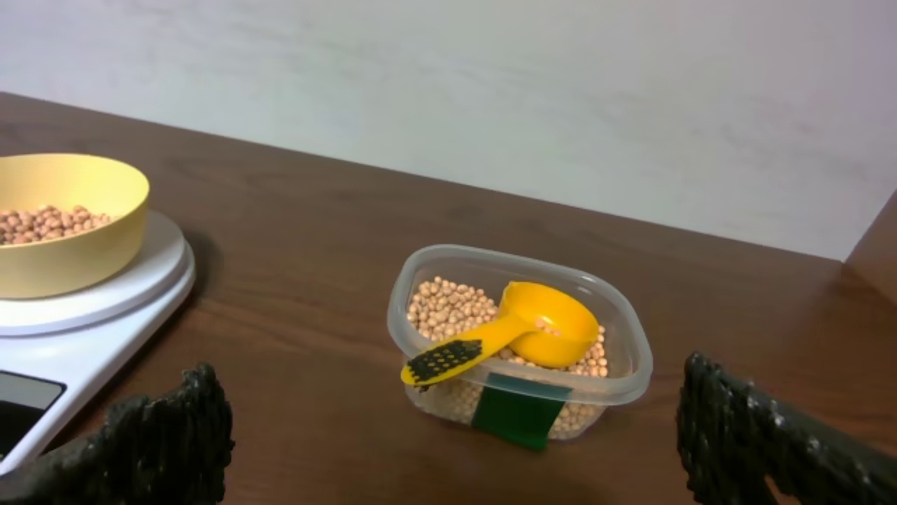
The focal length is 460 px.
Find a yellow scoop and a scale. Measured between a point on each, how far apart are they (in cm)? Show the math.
Yellow scoop: at (555, 348), depth ≈ 26.9 cm
Scale: at (73, 334), depth ≈ 26.5 cm
Gap in the image plane ≈ 28.4 cm
Depth gap = 26.9 − 26.5 = 0.4 cm
Distance = √(gap in the image plane² + depth gap²) = √(28.4² + 0.4²) = 28.4 cm
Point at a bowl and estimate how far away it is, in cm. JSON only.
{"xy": [51, 267], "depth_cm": 24.6}
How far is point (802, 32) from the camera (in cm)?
52.2
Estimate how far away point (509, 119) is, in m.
0.58
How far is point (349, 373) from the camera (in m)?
0.31
